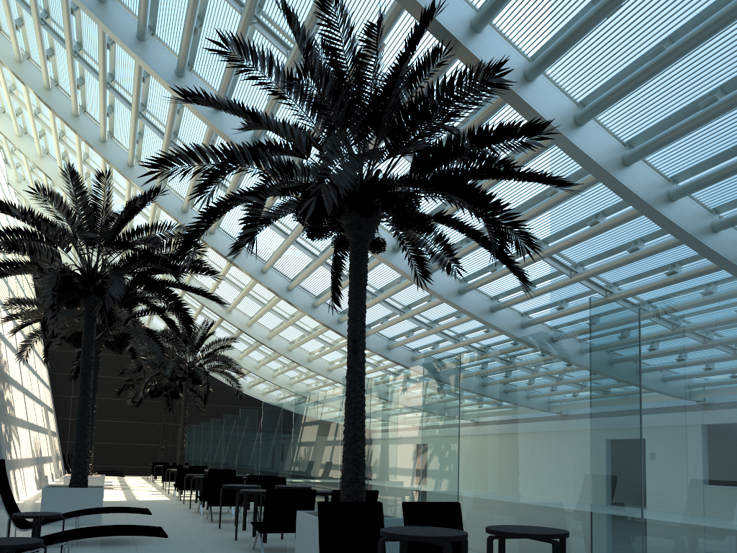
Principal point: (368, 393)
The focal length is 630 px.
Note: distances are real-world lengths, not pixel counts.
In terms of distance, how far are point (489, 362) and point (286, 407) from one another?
8783 millimetres

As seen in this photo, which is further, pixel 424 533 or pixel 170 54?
pixel 170 54

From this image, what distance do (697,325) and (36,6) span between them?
1615cm

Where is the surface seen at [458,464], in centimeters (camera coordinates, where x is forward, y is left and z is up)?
(762, -109, -86)

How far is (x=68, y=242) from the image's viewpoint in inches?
443

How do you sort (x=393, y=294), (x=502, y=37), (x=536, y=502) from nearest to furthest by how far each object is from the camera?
1. (x=536, y=502)
2. (x=502, y=37)
3. (x=393, y=294)

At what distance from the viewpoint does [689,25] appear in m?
7.31

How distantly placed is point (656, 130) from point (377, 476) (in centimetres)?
643

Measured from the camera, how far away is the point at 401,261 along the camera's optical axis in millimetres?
14456

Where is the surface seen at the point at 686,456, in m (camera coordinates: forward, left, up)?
(4.64, -2.35, -0.47)

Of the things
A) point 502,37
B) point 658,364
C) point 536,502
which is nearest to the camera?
point 658,364

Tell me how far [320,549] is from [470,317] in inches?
403

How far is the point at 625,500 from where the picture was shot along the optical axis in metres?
4.93

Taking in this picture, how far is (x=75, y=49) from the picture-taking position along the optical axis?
15080 millimetres

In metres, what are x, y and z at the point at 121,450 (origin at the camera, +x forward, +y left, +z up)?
(34.85, 13.73, -3.17)

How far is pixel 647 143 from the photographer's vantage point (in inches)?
341

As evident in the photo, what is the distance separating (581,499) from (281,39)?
9118 mm

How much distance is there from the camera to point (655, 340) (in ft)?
16.4

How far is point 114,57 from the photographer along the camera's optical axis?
574 inches

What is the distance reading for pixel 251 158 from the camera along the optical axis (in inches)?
297

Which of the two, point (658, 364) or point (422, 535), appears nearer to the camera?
point (422, 535)

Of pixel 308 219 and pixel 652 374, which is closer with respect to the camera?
pixel 652 374

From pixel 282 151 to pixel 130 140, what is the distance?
10728 millimetres
